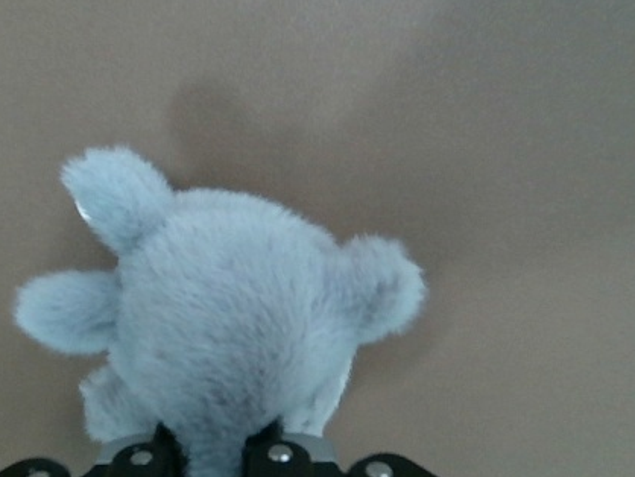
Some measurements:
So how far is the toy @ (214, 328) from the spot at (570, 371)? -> Around 5.1in.
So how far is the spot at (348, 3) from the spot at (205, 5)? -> Around 1.7in.
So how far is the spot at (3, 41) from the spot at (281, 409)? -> Around 5.4in.
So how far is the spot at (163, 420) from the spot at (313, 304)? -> Around 1.6in.
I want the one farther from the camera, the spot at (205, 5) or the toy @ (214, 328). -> I'd go with the spot at (205, 5).
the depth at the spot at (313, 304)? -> Estimated at 5.3in.
